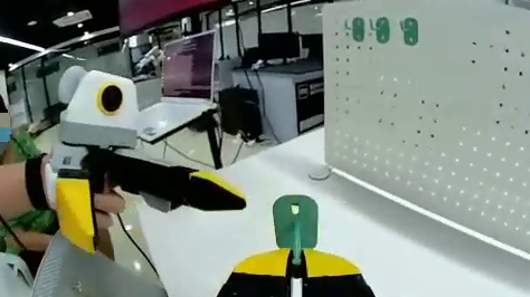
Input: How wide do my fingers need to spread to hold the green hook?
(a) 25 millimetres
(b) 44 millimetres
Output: a
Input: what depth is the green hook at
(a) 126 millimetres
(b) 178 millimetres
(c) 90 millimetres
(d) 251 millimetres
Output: a
